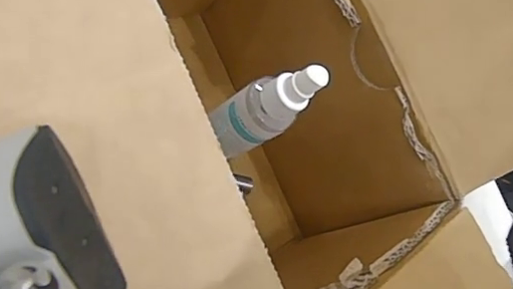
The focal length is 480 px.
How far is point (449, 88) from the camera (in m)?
0.328
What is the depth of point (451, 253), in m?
0.282
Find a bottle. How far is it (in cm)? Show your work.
Pixel: (265, 105)
Endpoints: (257, 80), (286, 129)
Span in the image = √((286 − 257)² + (129 − 80)²) = 57 px
Actual span ≈ 3.7 cm
Depth = focal length × actual span ÷ span in the image = 480 × 3.7 ÷ 57 = 31.2 cm
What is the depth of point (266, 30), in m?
0.373
